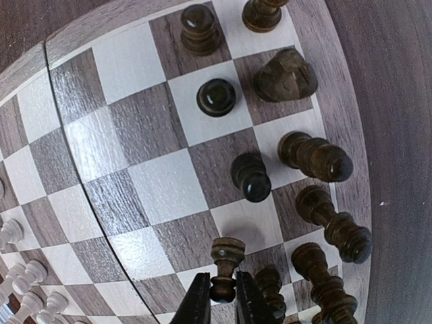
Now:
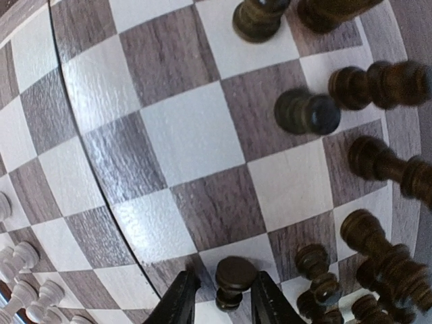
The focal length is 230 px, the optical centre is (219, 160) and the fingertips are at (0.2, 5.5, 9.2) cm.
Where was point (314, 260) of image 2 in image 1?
[266, 282]
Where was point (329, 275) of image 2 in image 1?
[278, 295]
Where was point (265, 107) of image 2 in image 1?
[223, 168]
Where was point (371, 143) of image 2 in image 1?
[313, 194]
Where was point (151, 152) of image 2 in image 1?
[137, 199]
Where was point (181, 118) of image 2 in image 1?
[159, 175]
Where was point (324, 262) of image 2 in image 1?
[275, 284]
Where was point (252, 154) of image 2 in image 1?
[213, 203]
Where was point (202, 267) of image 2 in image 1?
[179, 284]
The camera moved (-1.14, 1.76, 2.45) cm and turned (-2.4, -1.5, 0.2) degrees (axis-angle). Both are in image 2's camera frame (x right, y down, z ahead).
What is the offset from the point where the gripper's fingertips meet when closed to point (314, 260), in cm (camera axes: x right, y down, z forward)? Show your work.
In image 1: (266, 282)
Lens distortion: too large to triangulate
Depth by eye ≈ 8.3 cm
Right of the camera ≈ 3.9 cm
Down from the camera ≈ 4.1 cm
From the fingertips = (right, down, depth) - fingertips = (3.9, 4.1, 8.3) - (0.2, 5.5, 9.2) = (3.7, -1.4, -0.9) cm
Would closing now pinch that exact spot? maybe
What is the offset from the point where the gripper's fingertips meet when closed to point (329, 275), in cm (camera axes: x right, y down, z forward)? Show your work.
In image 1: (278, 295)
Lens distortion: too large to triangulate
Depth by eye ≈ 7.2 cm
Right of the camera ≈ 4.2 cm
Down from the camera ≈ 4.3 cm
From the fingertips = (right, down, depth) - fingertips = (4.2, 4.3, 7.2) - (0.2, 5.5, 9.2) = (4.0, -1.2, -2.0) cm
Would closing now pinch that exact spot? maybe
